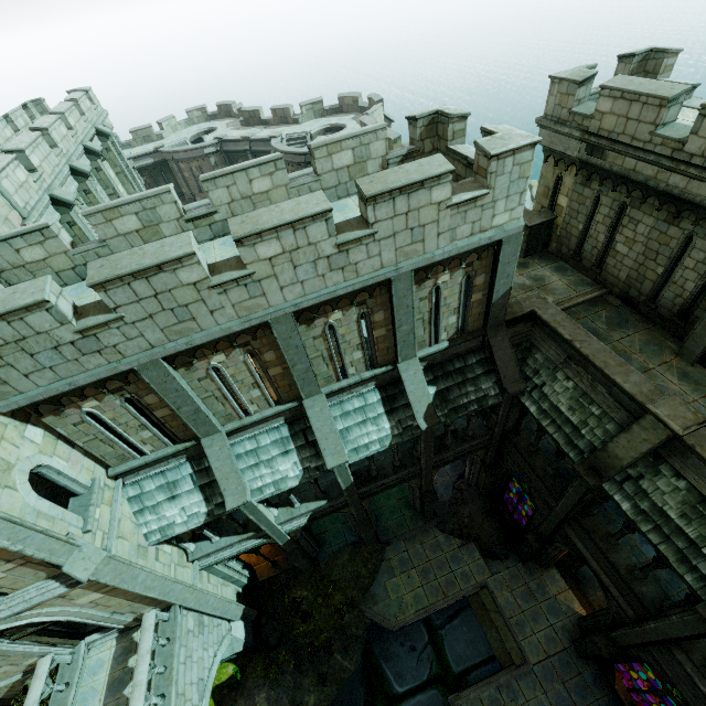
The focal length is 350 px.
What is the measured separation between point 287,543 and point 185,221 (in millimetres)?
12627

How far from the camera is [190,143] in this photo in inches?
1452

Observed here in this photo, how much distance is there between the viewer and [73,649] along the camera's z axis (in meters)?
11.4

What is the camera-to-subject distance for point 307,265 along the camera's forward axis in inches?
309

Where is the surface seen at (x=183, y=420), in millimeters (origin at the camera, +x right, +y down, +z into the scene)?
(-4658, 1866, 9711)

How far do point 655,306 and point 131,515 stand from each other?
58.4 feet

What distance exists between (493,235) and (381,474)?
9.46 meters

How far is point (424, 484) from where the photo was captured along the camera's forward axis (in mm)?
15383

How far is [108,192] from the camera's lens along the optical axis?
18516mm

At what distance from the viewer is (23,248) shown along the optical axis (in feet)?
28.8

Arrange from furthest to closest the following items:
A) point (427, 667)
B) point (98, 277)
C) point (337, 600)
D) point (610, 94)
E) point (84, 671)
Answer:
point (337, 600) → point (427, 667) → point (84, 671) → point (610, 94) → point (98, 277)

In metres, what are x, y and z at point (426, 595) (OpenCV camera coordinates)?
(3.38, 11.15, 16.25)

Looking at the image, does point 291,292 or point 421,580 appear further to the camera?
point 421,580

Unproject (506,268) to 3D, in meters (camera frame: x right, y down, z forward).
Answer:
(4.36, -2.39, 10.01)

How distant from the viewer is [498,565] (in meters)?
16.7

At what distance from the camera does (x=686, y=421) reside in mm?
8531

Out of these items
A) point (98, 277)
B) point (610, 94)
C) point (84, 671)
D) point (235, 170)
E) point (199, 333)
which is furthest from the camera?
point (84, 671)

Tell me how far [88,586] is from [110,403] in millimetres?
4788

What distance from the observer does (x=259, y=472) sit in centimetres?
1143

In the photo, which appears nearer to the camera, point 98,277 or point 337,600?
point 98,277

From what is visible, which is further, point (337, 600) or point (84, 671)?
point (337, 600)

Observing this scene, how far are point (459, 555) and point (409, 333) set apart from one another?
42.0 feet

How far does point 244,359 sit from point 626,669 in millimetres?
18719
